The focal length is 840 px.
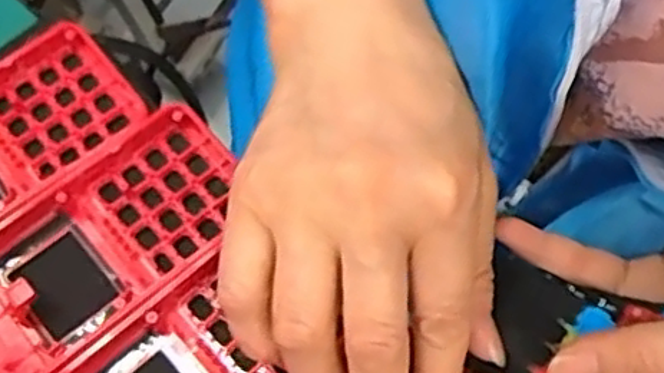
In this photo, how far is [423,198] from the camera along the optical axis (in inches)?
9.68

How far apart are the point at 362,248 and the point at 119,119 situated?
0.501ft

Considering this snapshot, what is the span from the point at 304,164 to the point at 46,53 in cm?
16.2

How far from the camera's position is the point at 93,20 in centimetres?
130.6

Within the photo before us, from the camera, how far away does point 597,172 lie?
32.3 centimetres

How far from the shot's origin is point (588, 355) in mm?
271

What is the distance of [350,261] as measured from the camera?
24.8cm

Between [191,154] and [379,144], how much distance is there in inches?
4.76

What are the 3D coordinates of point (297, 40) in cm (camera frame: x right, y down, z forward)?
(-1.1, -5.0, 29.3)

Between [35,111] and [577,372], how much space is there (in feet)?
0.793

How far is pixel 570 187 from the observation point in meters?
0.331

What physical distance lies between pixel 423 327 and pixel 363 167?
0.182 ft

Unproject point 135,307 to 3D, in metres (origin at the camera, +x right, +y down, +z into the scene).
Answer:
(-0.070, 0.044, 0.312)

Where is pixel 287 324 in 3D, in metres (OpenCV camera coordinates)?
(-0.013, 0.041, 0.252)

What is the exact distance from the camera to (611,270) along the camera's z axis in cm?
31.2

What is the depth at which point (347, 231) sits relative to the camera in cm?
24.8

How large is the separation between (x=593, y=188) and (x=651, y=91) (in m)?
0.084

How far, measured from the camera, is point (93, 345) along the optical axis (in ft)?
1.011
